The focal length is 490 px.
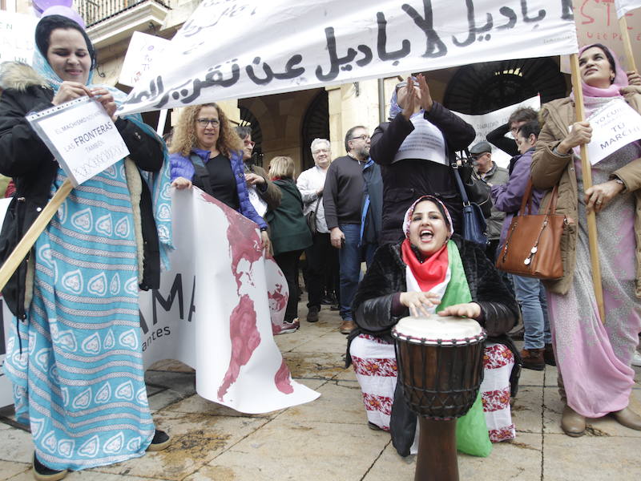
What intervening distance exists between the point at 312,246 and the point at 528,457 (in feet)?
13.1

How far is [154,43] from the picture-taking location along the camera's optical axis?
4773mm

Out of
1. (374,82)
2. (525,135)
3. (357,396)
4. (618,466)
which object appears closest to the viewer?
(618,466)

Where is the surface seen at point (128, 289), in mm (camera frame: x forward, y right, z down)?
(2457, -948, 244)

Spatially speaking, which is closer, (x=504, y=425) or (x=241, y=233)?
(x=504, y=425)

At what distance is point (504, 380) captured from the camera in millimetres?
2345

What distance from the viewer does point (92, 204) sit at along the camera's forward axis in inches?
91.5

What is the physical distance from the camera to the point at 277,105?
39.9 feet

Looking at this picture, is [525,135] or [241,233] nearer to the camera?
[241,233]

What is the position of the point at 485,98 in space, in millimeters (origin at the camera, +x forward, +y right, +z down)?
(10095, 3434, -2949)

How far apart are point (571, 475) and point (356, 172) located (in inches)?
146

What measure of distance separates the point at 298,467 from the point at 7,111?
6.54 feet

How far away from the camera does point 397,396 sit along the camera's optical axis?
2.28m

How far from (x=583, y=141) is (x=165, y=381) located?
310cm

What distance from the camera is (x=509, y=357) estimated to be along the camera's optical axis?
7.68 ft

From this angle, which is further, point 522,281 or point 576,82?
point 522,281

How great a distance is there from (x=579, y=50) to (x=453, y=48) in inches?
48.6

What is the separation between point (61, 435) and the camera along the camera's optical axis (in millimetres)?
2268

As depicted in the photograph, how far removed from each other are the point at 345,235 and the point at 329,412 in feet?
8.45

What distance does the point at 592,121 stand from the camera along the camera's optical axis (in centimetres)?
257

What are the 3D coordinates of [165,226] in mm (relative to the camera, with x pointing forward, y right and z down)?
(2689, -839, -76)

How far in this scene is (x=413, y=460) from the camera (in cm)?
221

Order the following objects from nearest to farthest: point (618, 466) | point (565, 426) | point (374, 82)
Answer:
point (618, 466) → point (565, 426) → point (374, 82)
